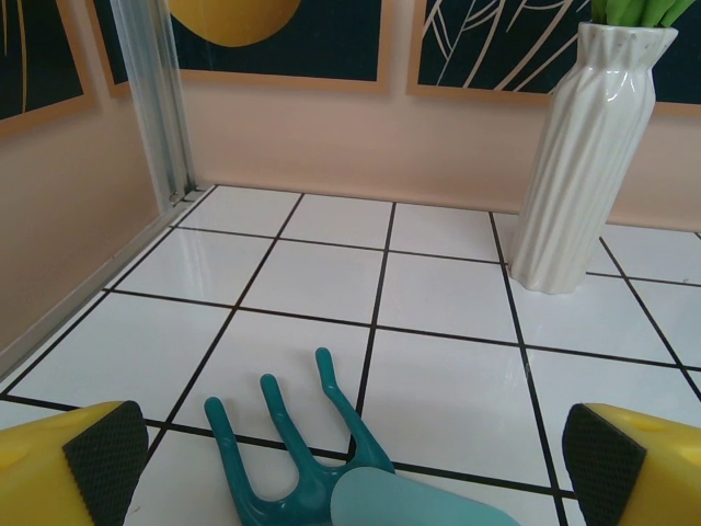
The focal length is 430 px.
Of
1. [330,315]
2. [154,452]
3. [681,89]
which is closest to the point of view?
[154,452]

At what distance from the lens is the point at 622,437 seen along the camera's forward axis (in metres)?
0.07

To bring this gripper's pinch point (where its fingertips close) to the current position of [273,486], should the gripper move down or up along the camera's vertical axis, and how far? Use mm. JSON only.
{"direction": "down", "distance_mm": 70}

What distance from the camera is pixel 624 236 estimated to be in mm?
416

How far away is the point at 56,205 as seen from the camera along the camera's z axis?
1.168 ft

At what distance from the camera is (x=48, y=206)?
1.144 feet

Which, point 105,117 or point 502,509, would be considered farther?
point 105,117

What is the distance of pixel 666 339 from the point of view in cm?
29.6

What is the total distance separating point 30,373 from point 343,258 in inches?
9.00

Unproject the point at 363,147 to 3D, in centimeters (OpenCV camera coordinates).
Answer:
(1.6, -12.9, 47.5)

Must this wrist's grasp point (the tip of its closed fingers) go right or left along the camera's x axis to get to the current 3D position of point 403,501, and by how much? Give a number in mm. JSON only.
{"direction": "right", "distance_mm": 22}

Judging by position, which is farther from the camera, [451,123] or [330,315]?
[451,123]

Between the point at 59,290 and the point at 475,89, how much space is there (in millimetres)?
430

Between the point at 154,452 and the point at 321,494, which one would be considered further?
the point at 154,452

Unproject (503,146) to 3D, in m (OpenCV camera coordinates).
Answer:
(0.162, -0.124, 0.451)

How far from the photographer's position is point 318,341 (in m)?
0.28

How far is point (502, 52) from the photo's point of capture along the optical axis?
1.334ft

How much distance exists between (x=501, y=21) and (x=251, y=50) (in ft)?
0.81

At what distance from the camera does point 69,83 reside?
0.37 meters

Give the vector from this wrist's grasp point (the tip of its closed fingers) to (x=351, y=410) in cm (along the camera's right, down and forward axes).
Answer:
(0.0, 4.4, 13.9)

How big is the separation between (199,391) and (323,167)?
313mm

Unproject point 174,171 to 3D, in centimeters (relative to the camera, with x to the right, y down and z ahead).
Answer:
(-20.3, -11.0, 50.4)

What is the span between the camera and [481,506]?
0.626ft

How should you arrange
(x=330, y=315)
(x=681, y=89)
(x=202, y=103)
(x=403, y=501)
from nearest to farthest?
(x=403, y=501) < (x=330, y=315) < (x=681, y=89) < (x=202, y=103)

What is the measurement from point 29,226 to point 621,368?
17.13 inches

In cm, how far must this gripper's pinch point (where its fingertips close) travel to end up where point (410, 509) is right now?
11.1

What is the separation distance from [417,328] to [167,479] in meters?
0.17
